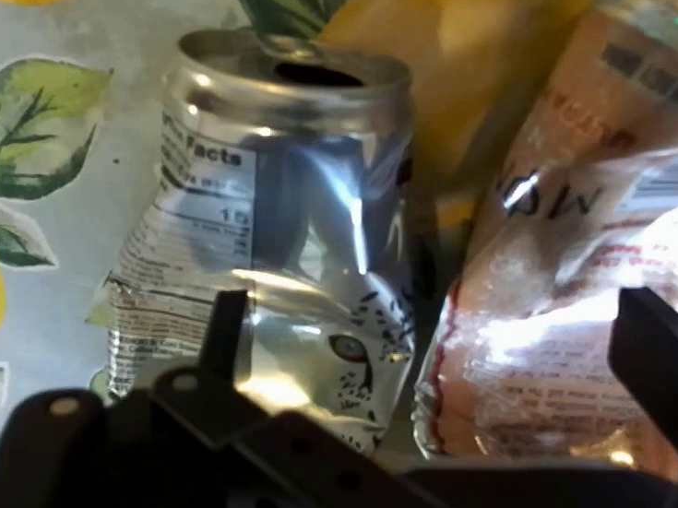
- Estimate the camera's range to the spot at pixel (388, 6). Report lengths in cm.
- 17.2 cm
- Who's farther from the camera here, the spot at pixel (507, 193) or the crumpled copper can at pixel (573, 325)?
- the crumpled copper can at pixel (573, 325)
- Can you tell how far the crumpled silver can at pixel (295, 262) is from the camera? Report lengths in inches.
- 6.3 in
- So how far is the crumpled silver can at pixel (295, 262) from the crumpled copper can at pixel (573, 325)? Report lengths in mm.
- 72 mm
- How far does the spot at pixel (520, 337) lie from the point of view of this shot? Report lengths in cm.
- 17.5 cm
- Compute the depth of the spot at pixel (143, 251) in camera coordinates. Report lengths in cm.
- 16.5 cm
